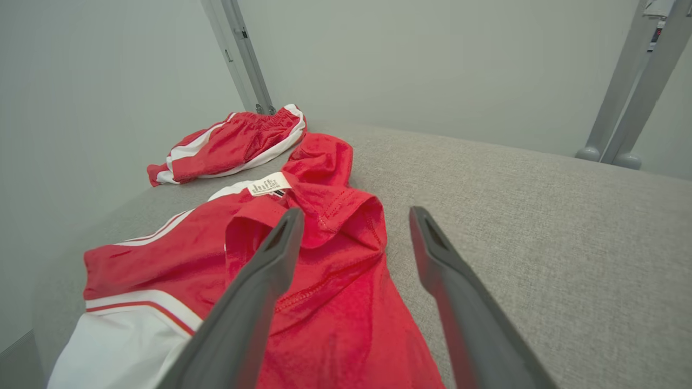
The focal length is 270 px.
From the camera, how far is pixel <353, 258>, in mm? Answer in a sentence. Pixel <353, 258> appears at a camera distance of 190 millimetres.
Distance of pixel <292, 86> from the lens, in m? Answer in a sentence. The range from the camera to pixel <292, 86> is 0.916 metres.
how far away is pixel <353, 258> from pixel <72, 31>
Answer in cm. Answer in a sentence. From pixel <72, 31> to pixel <353, 258> it is 77.7 centimetres.
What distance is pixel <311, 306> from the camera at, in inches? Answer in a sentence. Along the camera's viewing axis, pixel <311, 306> is 6.9 inches out.
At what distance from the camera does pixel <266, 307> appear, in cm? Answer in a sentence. The range from the camera to pixel <266, 307> is 7.5 centimetres.
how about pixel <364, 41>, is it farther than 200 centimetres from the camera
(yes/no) No
